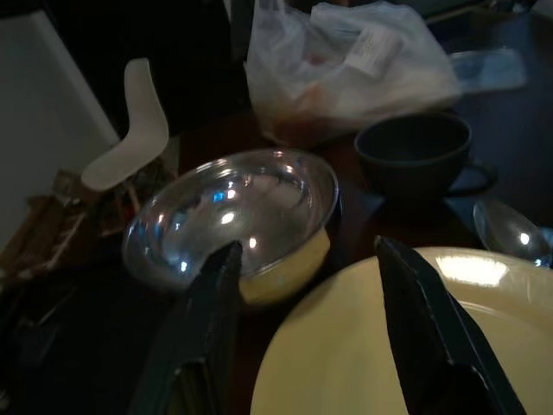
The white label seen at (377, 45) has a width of 52 millimeters.
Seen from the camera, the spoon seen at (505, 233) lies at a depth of 251 millimeters.
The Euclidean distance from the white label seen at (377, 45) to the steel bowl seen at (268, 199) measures 252 millimeters.
